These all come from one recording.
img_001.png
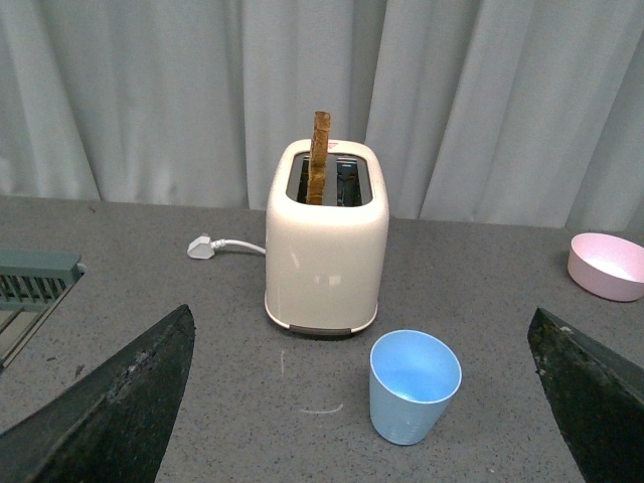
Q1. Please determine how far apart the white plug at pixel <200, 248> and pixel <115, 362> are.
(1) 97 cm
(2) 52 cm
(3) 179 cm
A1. 2

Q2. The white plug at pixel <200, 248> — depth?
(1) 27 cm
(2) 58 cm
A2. 2

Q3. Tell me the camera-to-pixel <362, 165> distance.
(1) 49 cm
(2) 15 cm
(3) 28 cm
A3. 1

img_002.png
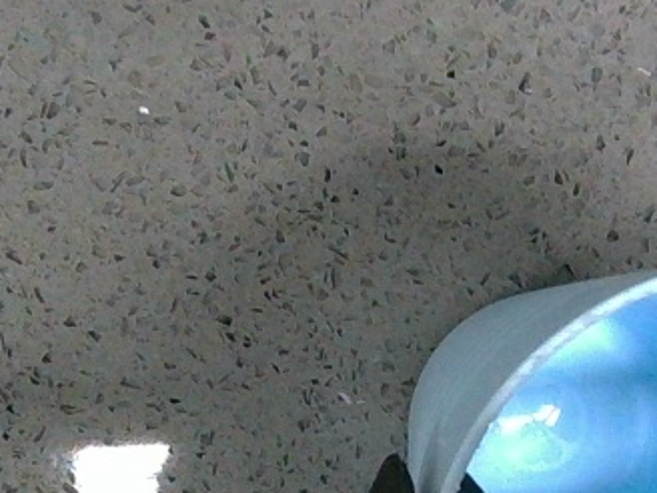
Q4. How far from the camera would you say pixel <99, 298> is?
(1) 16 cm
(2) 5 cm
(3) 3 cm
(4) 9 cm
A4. 1

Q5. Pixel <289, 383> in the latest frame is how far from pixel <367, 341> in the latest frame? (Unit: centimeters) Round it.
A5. 2 cm.

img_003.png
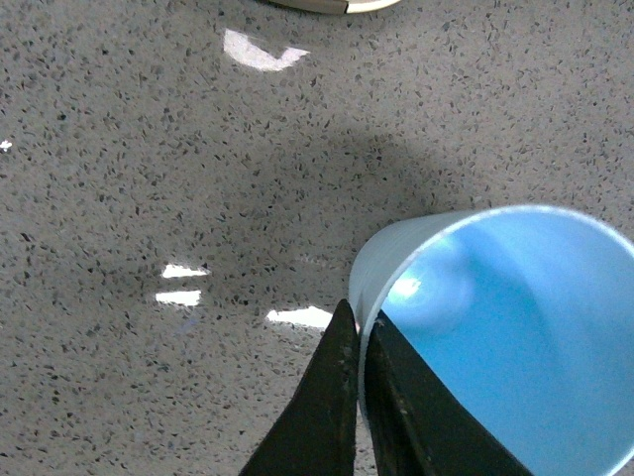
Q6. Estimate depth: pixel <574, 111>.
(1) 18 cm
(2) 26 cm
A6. 1

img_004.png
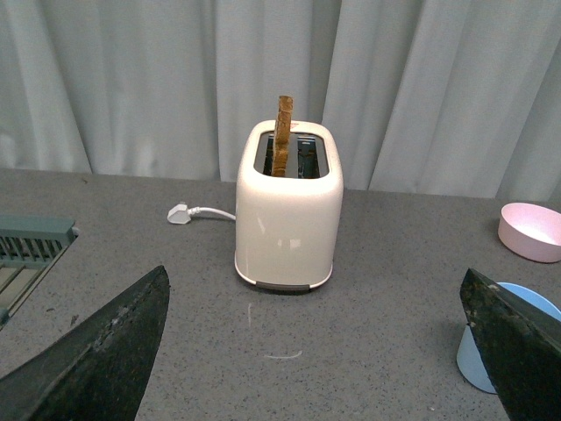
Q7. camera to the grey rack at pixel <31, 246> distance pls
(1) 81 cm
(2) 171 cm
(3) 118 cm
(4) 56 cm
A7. 4

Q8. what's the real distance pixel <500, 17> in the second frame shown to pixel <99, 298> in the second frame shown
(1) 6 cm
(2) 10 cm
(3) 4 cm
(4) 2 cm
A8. 2

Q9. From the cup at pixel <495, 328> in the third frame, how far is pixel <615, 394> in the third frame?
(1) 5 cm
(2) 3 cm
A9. 1

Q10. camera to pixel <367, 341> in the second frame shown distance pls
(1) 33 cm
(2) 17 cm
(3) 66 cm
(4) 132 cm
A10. 2

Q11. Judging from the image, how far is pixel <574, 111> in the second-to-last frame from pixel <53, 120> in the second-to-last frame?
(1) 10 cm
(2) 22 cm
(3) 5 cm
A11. 2

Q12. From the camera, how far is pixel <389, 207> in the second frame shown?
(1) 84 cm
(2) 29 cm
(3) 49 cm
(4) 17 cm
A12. 4

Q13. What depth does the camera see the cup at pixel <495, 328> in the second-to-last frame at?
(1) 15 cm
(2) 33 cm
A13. 1

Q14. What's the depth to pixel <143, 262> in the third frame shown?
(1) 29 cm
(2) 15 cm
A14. 2

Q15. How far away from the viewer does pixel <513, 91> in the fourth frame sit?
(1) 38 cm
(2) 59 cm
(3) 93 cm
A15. 2

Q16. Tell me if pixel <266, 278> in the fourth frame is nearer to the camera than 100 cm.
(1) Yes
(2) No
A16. 1

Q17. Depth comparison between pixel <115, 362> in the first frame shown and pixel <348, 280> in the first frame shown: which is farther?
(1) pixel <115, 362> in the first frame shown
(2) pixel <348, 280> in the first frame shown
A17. 2

